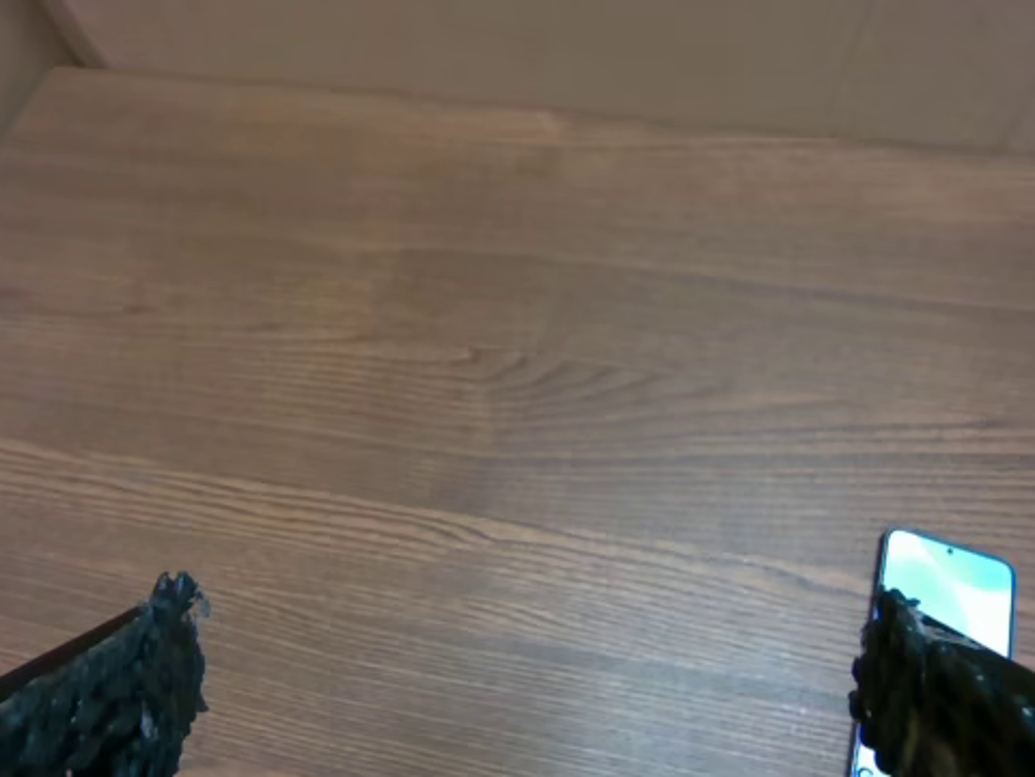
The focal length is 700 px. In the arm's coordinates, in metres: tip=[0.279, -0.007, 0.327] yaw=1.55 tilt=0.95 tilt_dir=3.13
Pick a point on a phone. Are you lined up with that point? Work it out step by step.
Phone: pixel (960, 581)
Going straight down, the gripper lands at: (537, 736)
Error right in the picture ≈ 0.251 m
Error up in the picture ≈ 0.084 m
Picture right, in the arm's axes = (cos(yaw), sin(yaw)) = (cos(1.55), sin(1.55)) = (0.021, 1.000)
Picture up, in the arm's axes = (-sin(yaw), cos(yaw)) = (-1.000, 0.021)
Move = error right × picture right + error up × picture up = 0.251 × (0.021, 1.000) + 0.084 × (-1.000, 0.021) = (-0.079, 0.253) m
Goal = tip + move = (0.279, -0.007) + (-0.079, 0.253) = (0.200, 0.246) m
Length of the move = √((-0.079)² + 0.253²) = 0.265 m
Lined up (within 0.02 m)? 0.265 ≥ 0.02, so no
